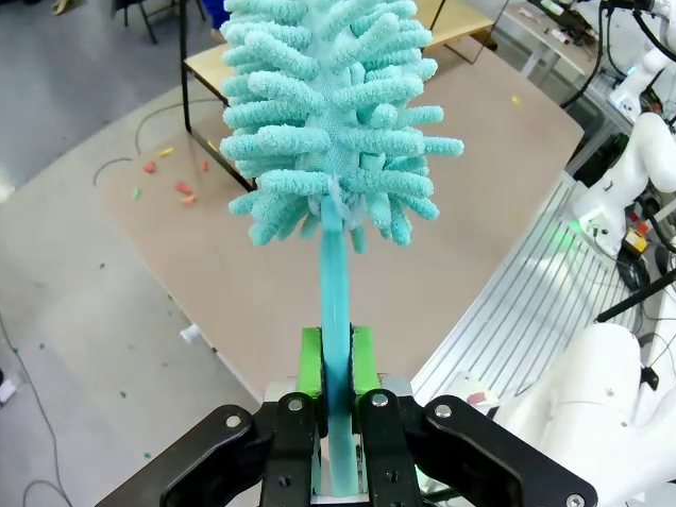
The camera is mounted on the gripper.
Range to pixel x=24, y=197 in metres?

Around 1.44 m.

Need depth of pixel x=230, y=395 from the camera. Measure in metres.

The camera is 1.31 m from pixel x=230, y=395.

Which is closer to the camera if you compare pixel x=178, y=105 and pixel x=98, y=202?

Pretty sure it's pixel x=98, y=202.

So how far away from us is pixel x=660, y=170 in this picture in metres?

0.70 m.

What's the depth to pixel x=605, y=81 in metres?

Roughly 1.69 m from the viewpoint.

